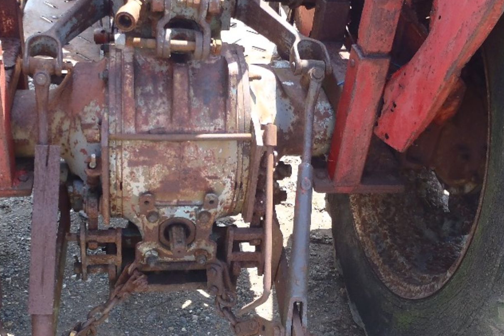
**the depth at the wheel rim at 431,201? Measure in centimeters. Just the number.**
198.0

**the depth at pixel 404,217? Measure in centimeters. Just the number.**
196.2

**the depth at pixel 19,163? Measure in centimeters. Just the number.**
173.6

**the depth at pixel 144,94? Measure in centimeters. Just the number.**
160.7

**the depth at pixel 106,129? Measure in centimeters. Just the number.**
158.5

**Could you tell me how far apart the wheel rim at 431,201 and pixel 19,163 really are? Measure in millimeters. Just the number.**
905

